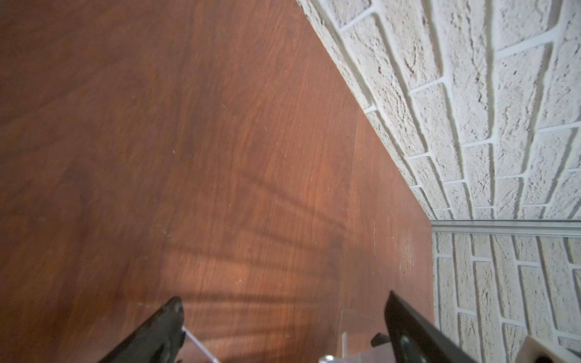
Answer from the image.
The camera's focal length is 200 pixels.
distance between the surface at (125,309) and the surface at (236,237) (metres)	0.068
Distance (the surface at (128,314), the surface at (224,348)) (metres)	0.065
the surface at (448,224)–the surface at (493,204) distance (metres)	0.163
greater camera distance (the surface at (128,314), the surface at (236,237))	surface at (236,237)
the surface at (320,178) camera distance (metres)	0.233
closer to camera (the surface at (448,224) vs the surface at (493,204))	surface at (493,204)
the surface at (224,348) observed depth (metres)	0.134
